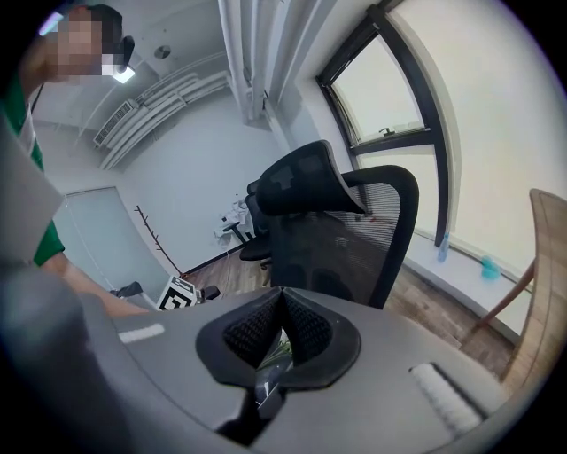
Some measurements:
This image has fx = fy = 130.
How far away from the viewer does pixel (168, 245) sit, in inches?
About 82 inches.
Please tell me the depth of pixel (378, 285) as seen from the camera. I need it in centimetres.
About 24 centimetres.
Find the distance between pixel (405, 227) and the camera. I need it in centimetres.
About 21 centimetres.
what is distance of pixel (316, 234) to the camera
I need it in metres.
About 0.38 metres.
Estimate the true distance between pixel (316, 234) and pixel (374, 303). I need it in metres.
About 0.23 metres.
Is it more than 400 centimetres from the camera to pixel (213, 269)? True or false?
False.
